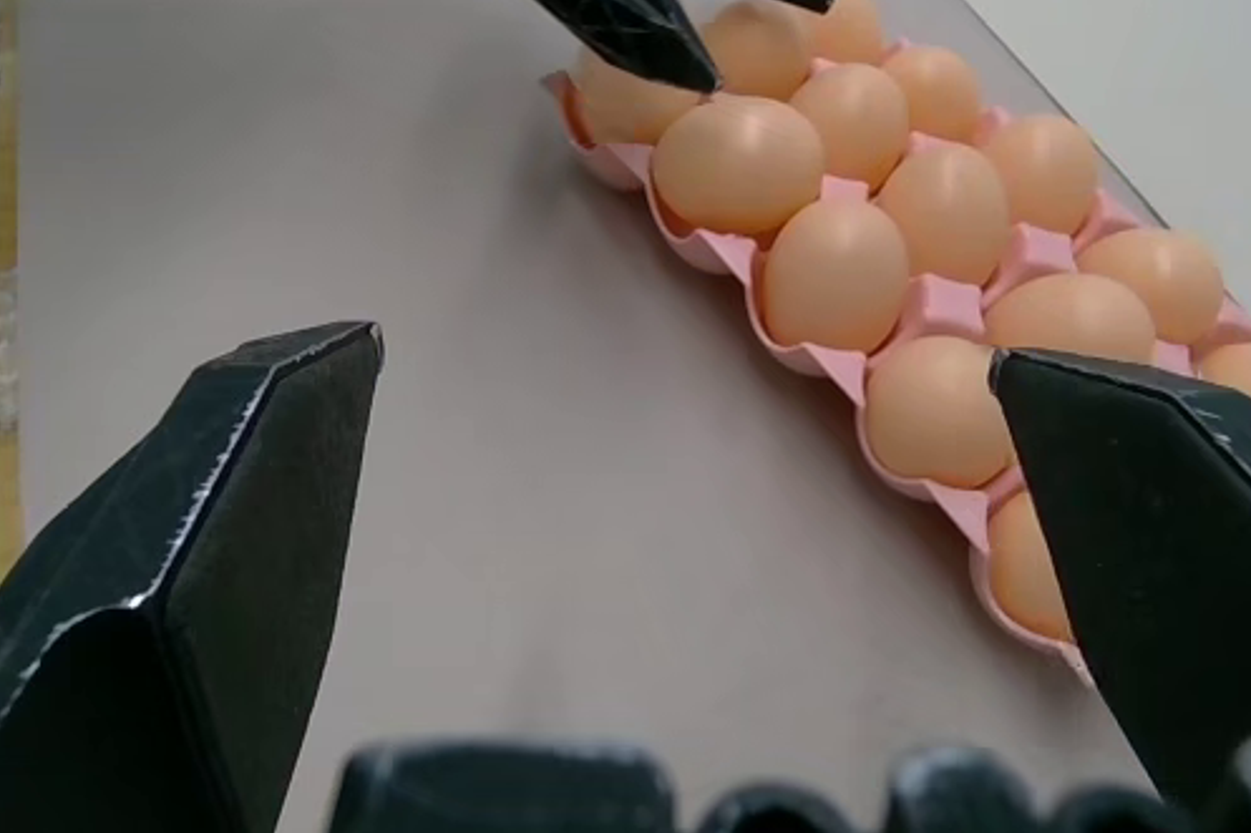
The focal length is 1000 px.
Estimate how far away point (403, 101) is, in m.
0.34
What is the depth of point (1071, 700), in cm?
24.2
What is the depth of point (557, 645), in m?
0.23
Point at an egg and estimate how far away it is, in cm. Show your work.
Position in the image: (932, 419)
Endpoints: (913, 340), (950, 484)
Size in the image = sqrt((950 - 913)^2 + (484 - 340)^2) = 149 px
Physical size ≈ 3.7 cm
Distance = focal length * physical size / size in the image = 1000 * 3.7 / 149 = 24.8 cm
